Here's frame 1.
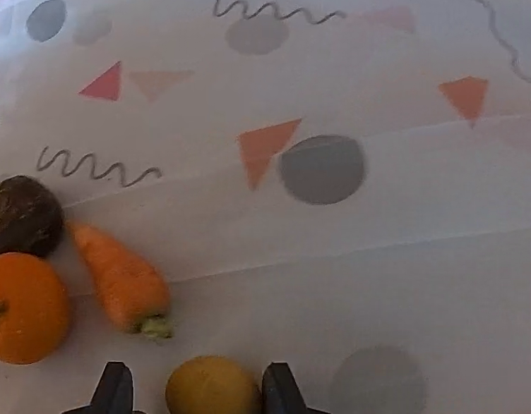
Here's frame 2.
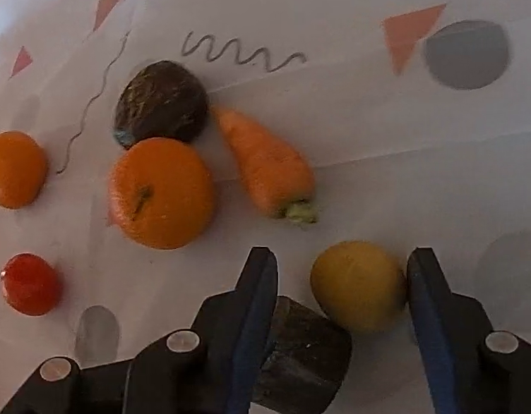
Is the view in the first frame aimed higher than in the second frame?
Yes.
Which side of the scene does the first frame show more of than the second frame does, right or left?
Right.
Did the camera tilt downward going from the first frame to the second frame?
Yes.
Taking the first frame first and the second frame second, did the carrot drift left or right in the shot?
Right.
